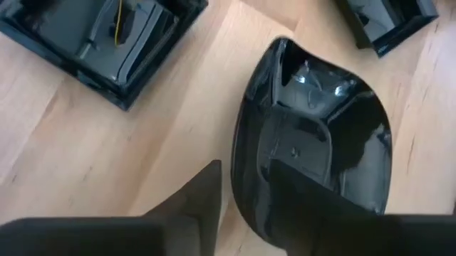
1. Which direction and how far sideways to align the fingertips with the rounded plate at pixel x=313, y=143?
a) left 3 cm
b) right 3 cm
b
